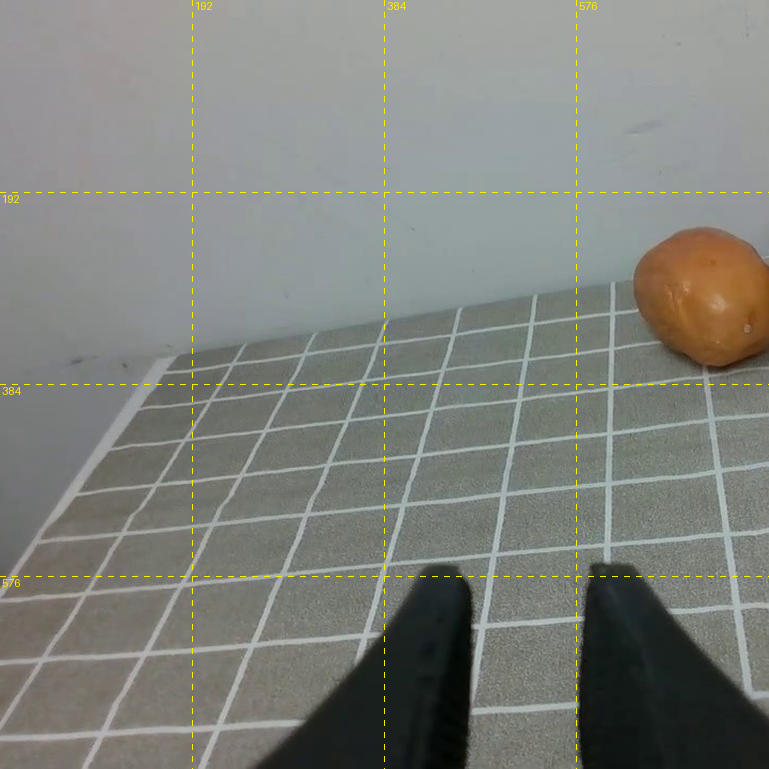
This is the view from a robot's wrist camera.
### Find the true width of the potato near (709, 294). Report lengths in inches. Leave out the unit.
2.5

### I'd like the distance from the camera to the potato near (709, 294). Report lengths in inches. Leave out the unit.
18.0

